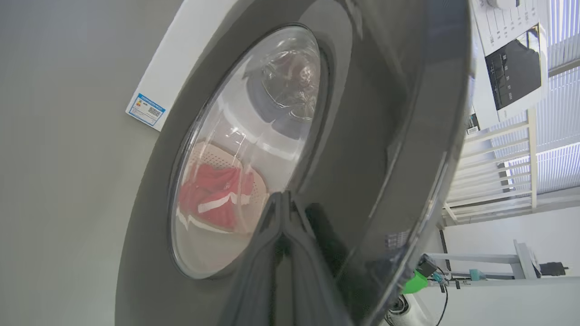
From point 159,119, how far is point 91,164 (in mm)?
190

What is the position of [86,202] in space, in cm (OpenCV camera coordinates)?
(-44.9, 9.8, 47.5)

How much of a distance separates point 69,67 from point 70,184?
0.284 m

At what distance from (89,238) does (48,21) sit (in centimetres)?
52.5

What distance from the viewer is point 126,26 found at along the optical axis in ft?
2.010

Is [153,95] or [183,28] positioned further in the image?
[153,95]

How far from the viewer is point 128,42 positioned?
0.606 meters

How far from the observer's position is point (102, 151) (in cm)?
52.1

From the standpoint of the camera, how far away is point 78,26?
0.536m

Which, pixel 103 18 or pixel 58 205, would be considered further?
pixel 103 18

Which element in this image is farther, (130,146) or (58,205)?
(130,146)

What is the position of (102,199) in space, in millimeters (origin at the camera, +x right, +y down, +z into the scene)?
(-430, 97, 498)

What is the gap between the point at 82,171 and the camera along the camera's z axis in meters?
0.484

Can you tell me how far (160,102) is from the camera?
1.801ft

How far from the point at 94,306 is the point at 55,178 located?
0.916ft

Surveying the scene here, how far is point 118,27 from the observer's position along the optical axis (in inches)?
23.50

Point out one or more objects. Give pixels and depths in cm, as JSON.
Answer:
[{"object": "blue label", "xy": [146, 109], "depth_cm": 58.5}]

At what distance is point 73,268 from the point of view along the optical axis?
431 millimetres
